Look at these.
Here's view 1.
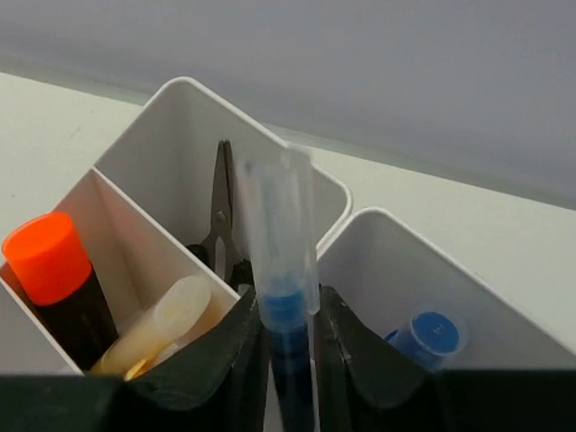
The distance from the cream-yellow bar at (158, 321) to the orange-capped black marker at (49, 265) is 5.1 cm.
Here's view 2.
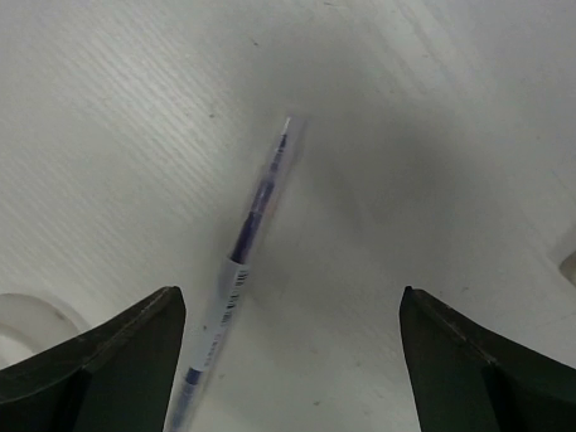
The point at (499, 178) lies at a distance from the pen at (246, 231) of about 8.5 cm.
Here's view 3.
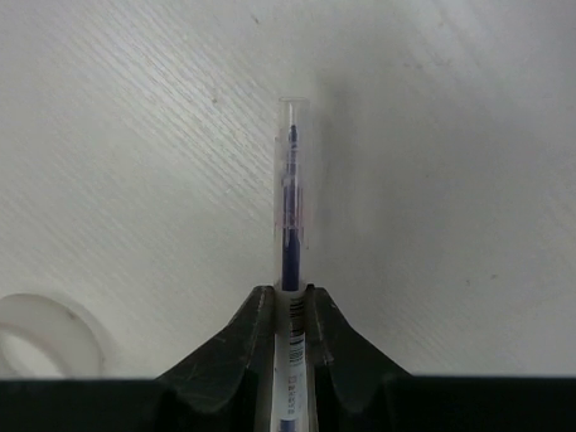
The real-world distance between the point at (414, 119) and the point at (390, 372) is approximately 8.7 cm.
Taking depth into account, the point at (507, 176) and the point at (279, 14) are 8.3 cm apart.
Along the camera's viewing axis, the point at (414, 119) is 14.7 cm out.
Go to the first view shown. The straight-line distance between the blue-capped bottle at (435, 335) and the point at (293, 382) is 4.8 cm.
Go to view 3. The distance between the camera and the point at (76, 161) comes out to 16.4 cm.
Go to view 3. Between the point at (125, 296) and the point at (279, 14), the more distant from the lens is the point at (125, 296).
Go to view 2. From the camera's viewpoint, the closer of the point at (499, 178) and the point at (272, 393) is the point at (499, 178).
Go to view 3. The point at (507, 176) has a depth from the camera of 14.9 cm.
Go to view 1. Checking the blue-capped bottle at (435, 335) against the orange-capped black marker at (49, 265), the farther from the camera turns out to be the orange-capped black marker.
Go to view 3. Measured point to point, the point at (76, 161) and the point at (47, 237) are 3.2 cm apart.
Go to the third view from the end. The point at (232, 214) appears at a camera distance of 22.8 cm.
